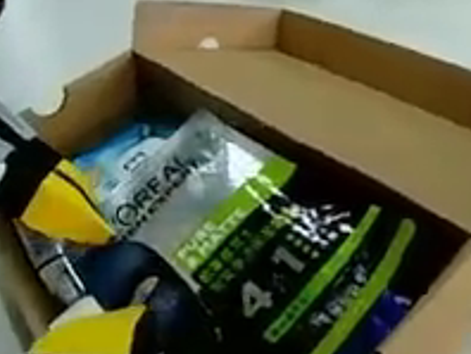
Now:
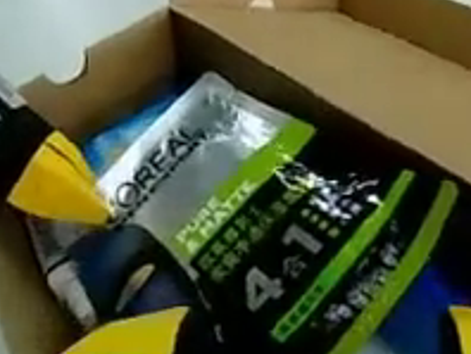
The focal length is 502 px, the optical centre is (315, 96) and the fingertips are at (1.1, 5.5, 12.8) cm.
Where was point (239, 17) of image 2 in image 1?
[191, 57]
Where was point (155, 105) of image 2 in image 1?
[123, 134]
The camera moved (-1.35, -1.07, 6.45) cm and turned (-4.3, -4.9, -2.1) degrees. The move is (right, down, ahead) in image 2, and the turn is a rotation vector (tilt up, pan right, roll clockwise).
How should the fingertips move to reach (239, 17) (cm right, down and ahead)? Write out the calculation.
Match in image 1: (191, 57)
Lens distortion: small
Corrected for the turn = (191, 57) rotated by (4.3, 4.9, 2.1) degrees = (237, 16)
Disparity in x = 237 - 239 = -2 px, too small to triangulate
Depth ≈ 31.3 cm
Right of the camera = (x - centre x) × depth / focal length = (239 - 315) × 31.3 / 502 = -4.7 cm
Down from the camera = (y - centre y) × depth / focal length = (17 - 96) × 31.3 / 502 = -4.9 cm
From the fingertips = (right, down, depth) - fingertips = (-4.7, -4.9, 31.3) - (1.1, 5.5, 12.8) = (-5.8, -10.4, 18.5) cm
Between the fingers? no
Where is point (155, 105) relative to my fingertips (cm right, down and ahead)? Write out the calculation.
Match in image 1: (123, 134)
Lens distortion: too large to triangulate
Depth ≈ 32.0 cm
Right of the camera ≈ -10.5 cm
Down from the camera ≈ 0.6 cm
From the fingertips = (right, down, depth) - fingertips = (-10.5, 0.6, 32.0) - (1.1, 5.5, 12.8) = (-11.6, -4.9, 19.2) cm
Between the fingers? no
